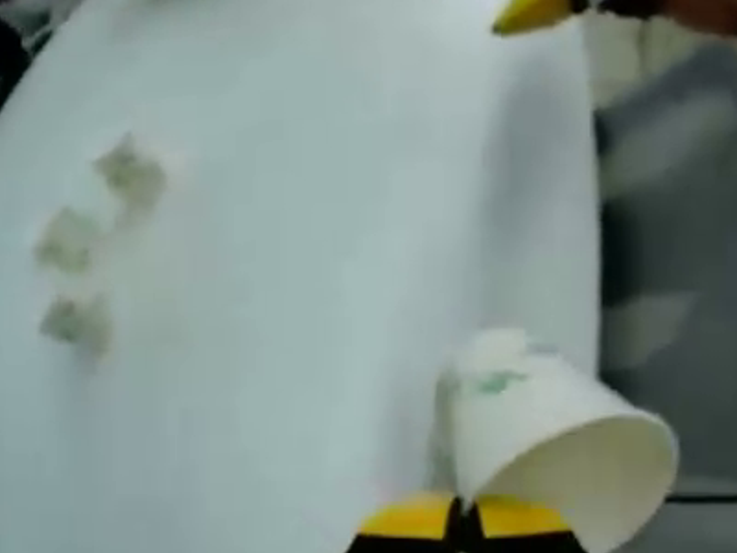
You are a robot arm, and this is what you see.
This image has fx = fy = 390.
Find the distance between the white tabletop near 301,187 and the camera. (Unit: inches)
12.8 inches
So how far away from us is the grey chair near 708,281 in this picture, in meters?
0.217 meters
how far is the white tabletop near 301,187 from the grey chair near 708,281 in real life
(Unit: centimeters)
34.0 centimeters
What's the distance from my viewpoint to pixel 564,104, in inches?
13.0 inches
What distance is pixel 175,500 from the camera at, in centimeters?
25.7 centimeters
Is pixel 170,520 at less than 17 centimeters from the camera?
no
